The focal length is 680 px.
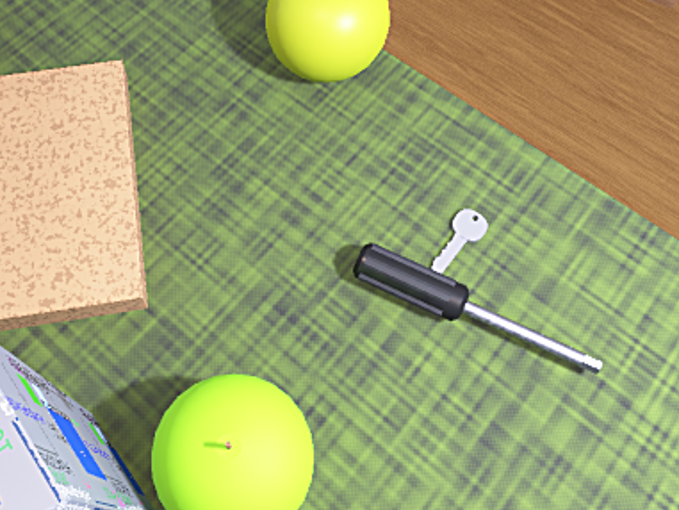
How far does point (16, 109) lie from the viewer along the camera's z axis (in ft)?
1.39

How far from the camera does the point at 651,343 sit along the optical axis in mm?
428

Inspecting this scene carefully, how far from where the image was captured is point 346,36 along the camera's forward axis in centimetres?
42.1

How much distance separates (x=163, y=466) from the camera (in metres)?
0.32

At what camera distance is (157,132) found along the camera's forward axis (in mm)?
452

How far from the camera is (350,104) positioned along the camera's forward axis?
47.5 centimetres

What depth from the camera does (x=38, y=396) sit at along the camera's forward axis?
0.25 metres

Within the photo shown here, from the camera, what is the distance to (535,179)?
465 millimetres

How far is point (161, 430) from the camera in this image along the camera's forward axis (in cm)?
32.5
